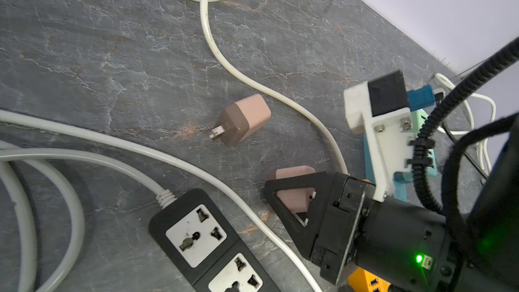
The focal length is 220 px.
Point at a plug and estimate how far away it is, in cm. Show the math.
Position in the image: (243, 117)
Edge pixels: (210, 138), (266, 103)
Apparent span = √((266 − 210)² + (138 − 103)²) = 66 px
Physical span ≈ 6.4 cm
Depth = focal length × physical span ÷ apparent span = 220 × 6.4 ÷ 66 = 21.3 cm
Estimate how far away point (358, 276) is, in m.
0.258
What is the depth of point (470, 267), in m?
0.123
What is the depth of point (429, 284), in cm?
13.0
